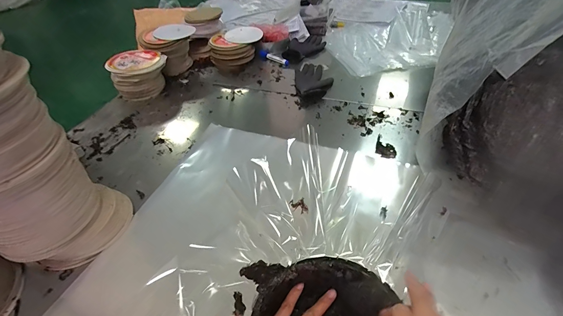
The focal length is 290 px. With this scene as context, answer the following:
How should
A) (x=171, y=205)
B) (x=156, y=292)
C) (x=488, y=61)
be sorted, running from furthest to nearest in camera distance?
(x=171, y=205) → (x=156, y=292) → (x=488, y=61)

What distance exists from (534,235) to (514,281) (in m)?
0.100

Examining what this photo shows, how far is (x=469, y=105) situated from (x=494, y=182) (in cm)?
12.6

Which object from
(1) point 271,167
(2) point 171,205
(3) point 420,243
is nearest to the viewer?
(3) point 420,243

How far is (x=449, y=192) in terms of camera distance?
22.35 inches

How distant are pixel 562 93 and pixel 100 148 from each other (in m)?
0.928

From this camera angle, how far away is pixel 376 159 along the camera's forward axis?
2.277 ft

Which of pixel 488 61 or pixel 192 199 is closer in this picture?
pixel 488 61

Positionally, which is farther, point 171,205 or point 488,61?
point 171,205

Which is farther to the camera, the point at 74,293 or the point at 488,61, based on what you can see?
the point at 74,293

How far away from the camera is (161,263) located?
49.0 centimetres

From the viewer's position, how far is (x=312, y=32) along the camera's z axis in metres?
1.181

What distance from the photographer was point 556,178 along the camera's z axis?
0.430 metres

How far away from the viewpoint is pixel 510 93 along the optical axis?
46.2cm

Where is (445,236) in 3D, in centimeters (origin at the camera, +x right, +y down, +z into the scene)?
(29.2, 14.0, 52.1)

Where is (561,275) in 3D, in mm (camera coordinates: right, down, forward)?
(443, 186, 463)

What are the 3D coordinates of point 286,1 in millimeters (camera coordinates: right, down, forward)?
(26, -767, 1437)

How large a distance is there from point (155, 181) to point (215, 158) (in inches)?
5.48

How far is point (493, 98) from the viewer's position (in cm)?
46.0

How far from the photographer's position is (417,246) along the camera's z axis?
50.6 centimetres

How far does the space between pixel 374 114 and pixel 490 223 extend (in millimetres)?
386

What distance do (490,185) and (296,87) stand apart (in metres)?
0.589

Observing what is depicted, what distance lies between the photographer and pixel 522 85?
0.459 metres
